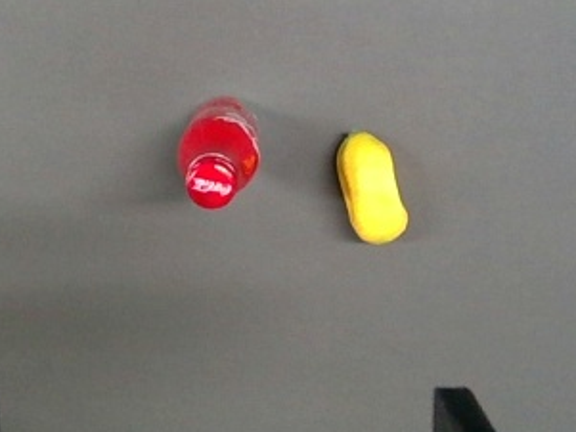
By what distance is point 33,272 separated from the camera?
0.595 metres

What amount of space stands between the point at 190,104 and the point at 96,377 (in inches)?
9.61

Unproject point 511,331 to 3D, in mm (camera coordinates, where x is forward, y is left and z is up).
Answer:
(630, -185, -95)

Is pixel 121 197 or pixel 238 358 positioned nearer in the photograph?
pixel 121 197

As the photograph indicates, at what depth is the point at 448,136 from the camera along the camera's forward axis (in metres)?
0.582

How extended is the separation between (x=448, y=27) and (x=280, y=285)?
0.799 ft

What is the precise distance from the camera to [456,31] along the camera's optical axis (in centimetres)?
56.0

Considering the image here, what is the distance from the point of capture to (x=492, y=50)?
1.855 ft

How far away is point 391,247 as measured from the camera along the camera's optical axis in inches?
23.78

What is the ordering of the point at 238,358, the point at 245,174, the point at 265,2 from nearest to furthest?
the point at 245,174, the point at 265,2, the point at 238,358

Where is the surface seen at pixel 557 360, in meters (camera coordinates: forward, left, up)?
(0.639, -0.225, -0.120)

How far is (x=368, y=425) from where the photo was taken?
0.647 m

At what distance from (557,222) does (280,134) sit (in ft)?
0.773

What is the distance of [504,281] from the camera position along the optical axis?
2.026 ft

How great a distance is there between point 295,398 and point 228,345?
0.074 meters

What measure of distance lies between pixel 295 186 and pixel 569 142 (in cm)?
21.9

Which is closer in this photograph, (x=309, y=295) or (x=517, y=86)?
(x=517, y=86)

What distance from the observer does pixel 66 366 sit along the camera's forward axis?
2.030 ft

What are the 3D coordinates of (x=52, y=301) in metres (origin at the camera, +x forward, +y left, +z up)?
(0.603, 0.193, -0.069)

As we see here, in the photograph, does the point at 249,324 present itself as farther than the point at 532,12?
Yes

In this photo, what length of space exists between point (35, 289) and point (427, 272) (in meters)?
0.319

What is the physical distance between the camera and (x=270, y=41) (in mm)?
555

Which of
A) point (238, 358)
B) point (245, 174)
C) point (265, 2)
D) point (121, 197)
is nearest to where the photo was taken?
point (245, 174)
